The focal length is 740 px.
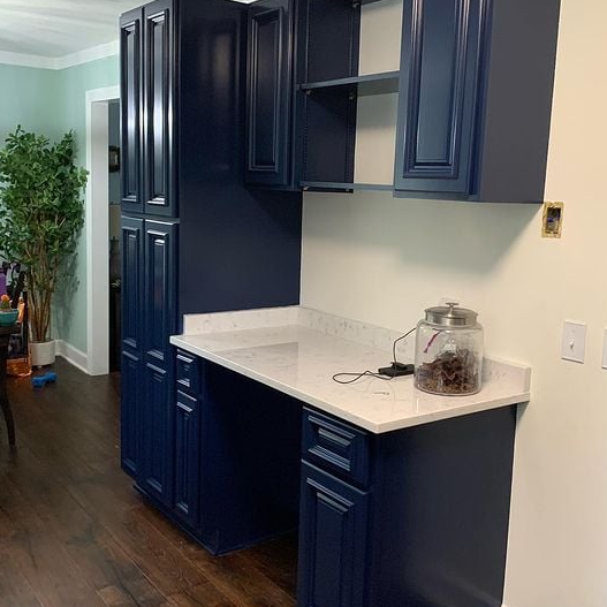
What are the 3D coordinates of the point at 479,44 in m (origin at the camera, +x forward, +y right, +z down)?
(2.15, 0.52, -0.76)

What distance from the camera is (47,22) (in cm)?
457

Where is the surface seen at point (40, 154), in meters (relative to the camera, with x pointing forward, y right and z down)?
(5.70, -2.00, -1.14)

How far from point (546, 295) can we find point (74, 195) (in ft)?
14.6

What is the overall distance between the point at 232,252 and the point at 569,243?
1.51 m

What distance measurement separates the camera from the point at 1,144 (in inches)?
236

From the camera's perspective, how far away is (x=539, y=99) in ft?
7.58

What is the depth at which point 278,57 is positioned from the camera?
9.95 ft

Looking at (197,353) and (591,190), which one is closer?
(591,190)

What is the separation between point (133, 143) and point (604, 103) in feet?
6.99

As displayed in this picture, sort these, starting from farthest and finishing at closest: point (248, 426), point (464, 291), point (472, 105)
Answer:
1. point (248, 426)
2. point (464, 291)
3. point (472, 105)

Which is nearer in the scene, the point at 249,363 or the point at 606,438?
the point at 606,438

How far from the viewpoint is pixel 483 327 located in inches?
103

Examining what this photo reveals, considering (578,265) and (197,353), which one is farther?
(197,353)

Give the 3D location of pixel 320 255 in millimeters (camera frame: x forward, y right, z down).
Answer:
(3426, 80, -224)

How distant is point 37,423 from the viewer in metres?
4.73

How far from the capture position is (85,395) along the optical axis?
531 centimetres

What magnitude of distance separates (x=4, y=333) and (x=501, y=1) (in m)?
3.08

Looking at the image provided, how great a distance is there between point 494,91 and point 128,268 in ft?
6.70

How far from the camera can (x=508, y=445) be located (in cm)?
253

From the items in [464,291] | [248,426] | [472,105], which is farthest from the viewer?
[248,426]

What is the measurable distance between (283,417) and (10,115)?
4.08 m

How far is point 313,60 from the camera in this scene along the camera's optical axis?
301cm
